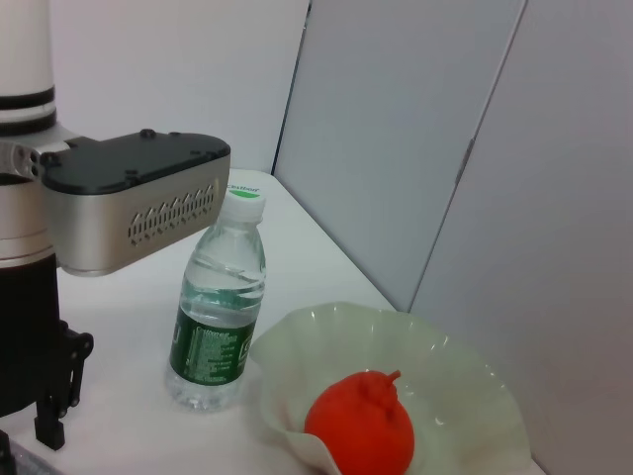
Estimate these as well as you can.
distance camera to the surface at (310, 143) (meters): 0.874
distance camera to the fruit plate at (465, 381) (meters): 0.519
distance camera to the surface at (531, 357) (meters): 0.520
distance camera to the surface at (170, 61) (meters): 0.828
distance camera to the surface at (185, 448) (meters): 0.431
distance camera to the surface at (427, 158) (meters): 0.642
